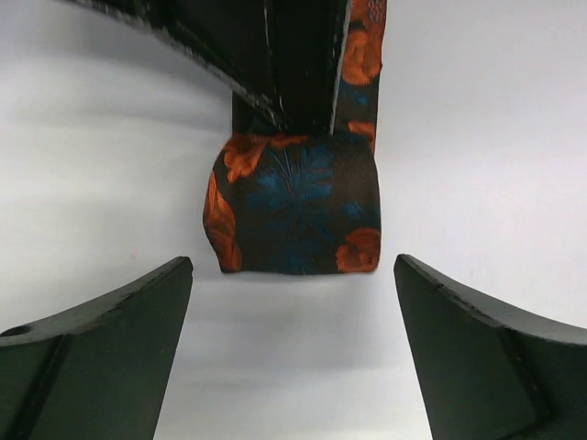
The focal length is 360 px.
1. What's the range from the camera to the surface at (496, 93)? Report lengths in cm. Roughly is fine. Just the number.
18
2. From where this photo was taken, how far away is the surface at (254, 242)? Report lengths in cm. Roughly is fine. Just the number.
14
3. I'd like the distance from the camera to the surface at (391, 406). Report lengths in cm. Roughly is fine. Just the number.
19
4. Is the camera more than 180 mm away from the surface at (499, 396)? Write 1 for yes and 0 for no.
0
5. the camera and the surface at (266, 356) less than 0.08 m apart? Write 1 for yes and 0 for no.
0
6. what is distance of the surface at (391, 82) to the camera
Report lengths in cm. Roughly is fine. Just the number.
18
